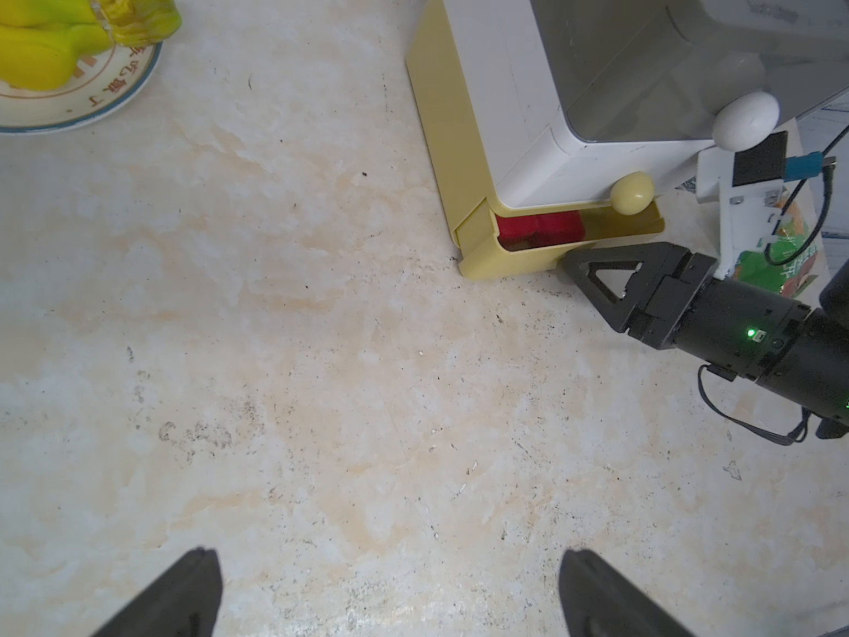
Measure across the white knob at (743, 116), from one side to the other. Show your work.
True span ≈ 2.7 cm
Opposite edges: (735, 99), (757, 144)
Apparent span = √((757 - 735)² + (144 - 99)²) = 50 px
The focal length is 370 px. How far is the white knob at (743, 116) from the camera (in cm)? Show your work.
Distance = focal length · true span / apparent span = 370 · 2.7 / 50 = 20.0 cm
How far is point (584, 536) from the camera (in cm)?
34.6
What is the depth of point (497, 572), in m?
0.313
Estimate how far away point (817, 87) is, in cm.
21.2
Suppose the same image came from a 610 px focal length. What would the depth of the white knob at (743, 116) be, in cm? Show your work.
Distance = focal length · true span / apparent span = 610 · 2.7 / 50 = 32.9 cm
